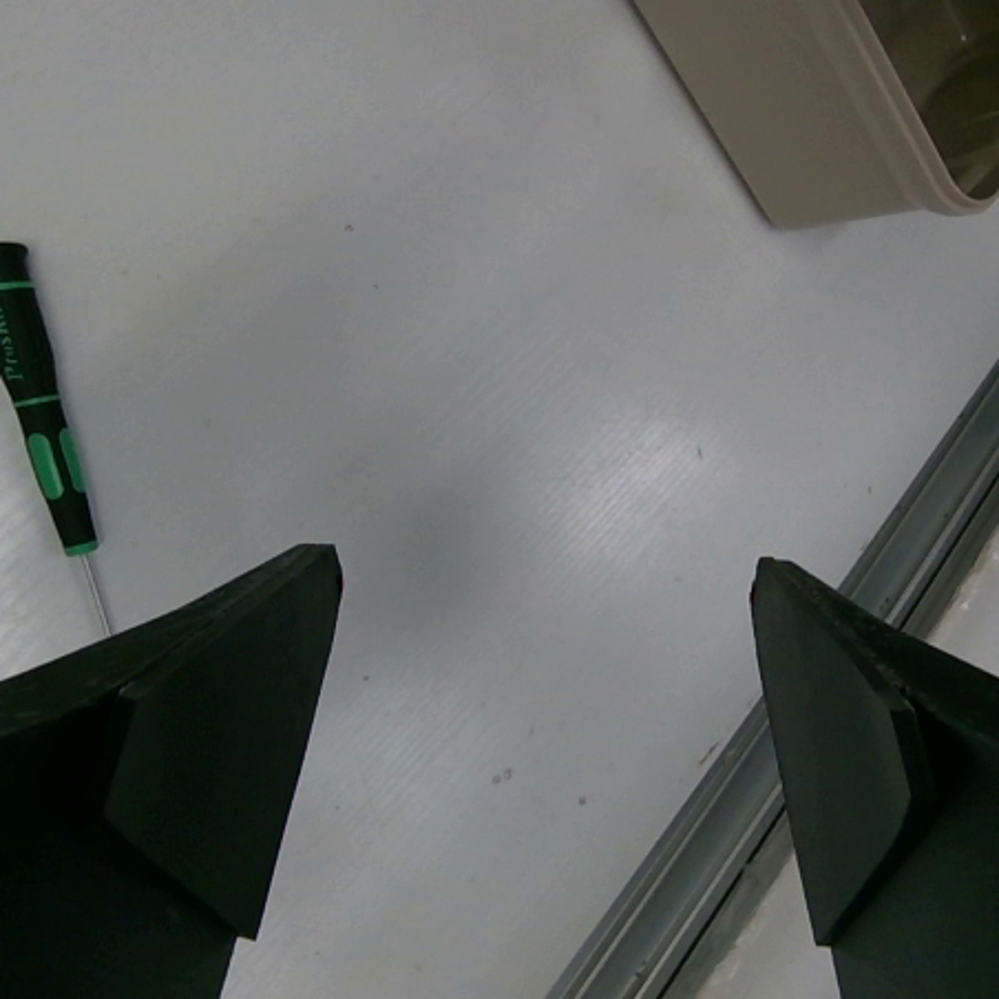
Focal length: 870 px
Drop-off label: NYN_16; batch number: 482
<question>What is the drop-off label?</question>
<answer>The drop-off label is NYN_16.</answer>
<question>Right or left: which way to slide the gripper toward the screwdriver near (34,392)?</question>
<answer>left</answer>
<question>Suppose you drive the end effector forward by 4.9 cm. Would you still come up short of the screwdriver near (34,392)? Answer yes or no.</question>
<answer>yes</answer>
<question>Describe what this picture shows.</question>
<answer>A robot gripper's two dark fingers reach over a pale grey surface, with a black and green screwdriver at the left and part of a beige-grey plastic bin at the top right.</answer>
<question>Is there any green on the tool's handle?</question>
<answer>Yes, there is green.</answer>
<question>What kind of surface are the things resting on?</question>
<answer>A smooth, pale grey surface</answer>
